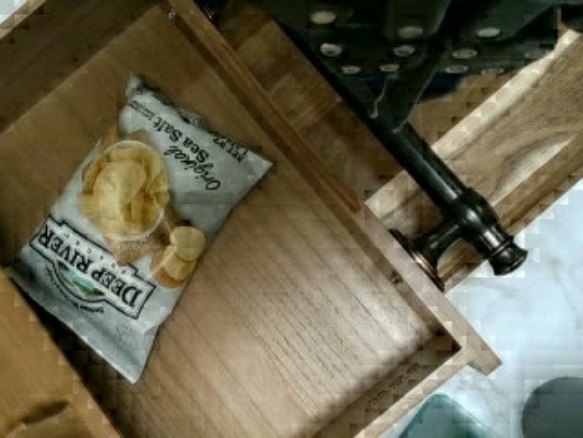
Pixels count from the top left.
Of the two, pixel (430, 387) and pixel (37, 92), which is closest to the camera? Pixel (430, 387), by the look of it.
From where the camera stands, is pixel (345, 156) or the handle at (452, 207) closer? Should be the handle at (452, 207).
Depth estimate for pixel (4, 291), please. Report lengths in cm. Approximately 33.1 cm.
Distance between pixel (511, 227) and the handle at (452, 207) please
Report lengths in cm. Just about 9.1 cm.
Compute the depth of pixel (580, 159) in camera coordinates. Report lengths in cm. 42.8 cm.
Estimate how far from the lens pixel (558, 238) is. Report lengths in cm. Pixel (558, 238) sits about 43.7 cm away.
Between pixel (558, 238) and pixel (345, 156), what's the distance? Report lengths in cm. Around 17.4 cm, point to point.
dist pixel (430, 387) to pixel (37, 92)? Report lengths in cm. ~35.3 cm
